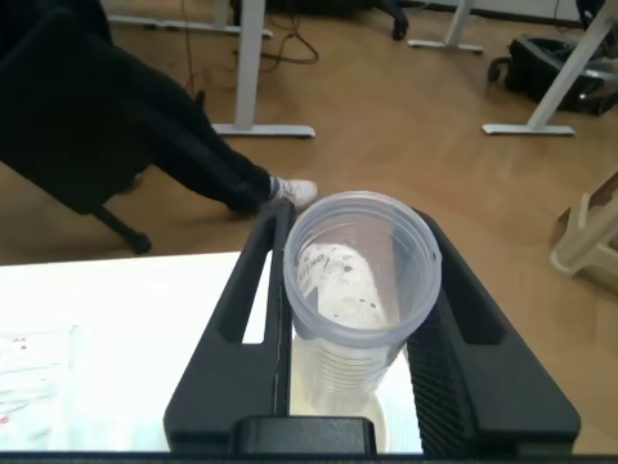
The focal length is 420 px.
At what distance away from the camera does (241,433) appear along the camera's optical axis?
0.235 feet

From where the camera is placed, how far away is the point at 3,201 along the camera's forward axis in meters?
1.25

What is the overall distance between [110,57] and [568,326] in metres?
1.43

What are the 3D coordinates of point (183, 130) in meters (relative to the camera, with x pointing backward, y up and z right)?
(-0.954, 0.230, -0.285)

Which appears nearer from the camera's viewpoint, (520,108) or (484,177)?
(484,177)

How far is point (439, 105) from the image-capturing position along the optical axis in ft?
7.06

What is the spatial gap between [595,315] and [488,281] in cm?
36.5

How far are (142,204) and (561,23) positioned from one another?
3.78 m

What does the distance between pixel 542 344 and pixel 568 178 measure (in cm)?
101.8

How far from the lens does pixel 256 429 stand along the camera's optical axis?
7.2cm

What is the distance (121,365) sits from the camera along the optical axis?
0.26m

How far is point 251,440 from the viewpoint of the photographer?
0.233 feet

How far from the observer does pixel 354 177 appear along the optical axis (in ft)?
5.30

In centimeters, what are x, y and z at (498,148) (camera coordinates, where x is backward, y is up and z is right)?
(-195.9, 39.1, 89.6)

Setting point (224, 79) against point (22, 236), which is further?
point (224, 79)

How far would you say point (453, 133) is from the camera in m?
1.98

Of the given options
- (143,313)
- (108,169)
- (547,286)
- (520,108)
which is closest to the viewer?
(143,313)

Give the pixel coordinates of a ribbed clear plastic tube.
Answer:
(357, 290)
